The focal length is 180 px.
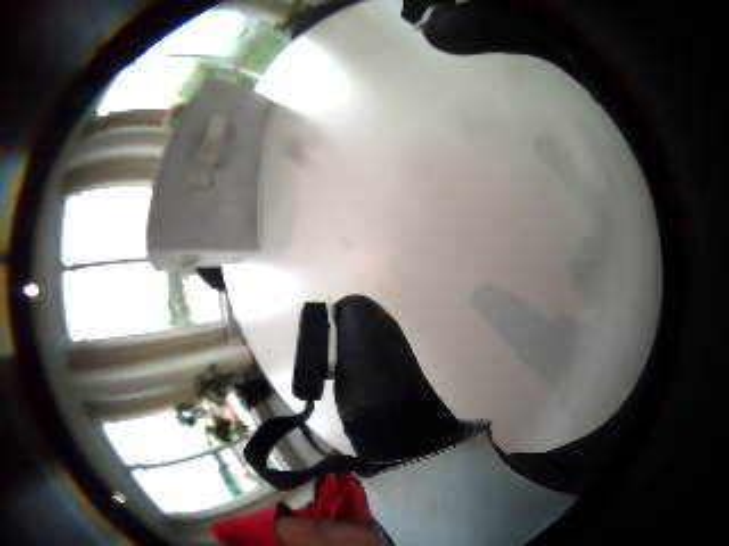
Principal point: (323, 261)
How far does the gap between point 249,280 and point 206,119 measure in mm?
259

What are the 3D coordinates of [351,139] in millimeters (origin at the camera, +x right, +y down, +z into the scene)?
(23, -100, 125)

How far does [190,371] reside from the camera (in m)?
1.418

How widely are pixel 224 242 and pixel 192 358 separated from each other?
221.7cm

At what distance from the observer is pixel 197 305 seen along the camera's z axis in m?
2.219

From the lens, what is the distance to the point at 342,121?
13.2 cm

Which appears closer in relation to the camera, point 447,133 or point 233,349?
point 447,133

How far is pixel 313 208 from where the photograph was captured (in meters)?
0.156

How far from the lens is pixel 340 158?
0.439 feet

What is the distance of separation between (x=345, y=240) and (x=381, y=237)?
0.097 ft

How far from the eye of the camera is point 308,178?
161mm

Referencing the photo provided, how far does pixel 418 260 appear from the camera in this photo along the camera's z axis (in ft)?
0.309

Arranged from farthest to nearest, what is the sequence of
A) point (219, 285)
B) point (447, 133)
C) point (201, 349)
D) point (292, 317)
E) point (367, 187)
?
1. point (201, 349)
2. point (219, 285)
3. point (292, 317)
4. point (367, 187)
5. point (447, 133)

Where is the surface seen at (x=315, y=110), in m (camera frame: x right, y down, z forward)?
(-0.010, -0.170, 0.158)

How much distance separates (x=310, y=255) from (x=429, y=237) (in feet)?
0.323

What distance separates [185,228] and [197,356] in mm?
2255

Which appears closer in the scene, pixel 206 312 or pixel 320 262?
pixel 320 262

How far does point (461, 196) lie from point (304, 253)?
130 millimetres

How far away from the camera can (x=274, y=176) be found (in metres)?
0.208

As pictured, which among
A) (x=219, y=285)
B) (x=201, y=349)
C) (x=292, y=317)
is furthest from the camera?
(x=201, y=349)

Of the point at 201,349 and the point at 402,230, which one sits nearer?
the point at 402,230

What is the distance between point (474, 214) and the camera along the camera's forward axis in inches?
2.81

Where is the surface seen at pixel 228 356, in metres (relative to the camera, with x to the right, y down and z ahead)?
(-1.157, 1.152, 1.814)
